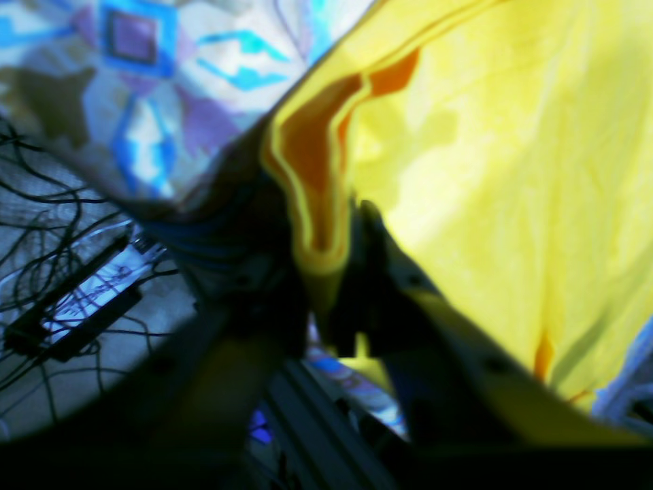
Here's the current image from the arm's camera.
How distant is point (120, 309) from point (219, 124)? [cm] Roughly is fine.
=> about 90cm
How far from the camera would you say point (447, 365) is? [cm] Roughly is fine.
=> about 7cm
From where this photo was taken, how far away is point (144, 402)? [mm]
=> about 57mm
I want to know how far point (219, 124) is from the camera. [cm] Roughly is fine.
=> about 9cm
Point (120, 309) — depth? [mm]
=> about 853mm
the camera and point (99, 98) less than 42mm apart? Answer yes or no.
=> no
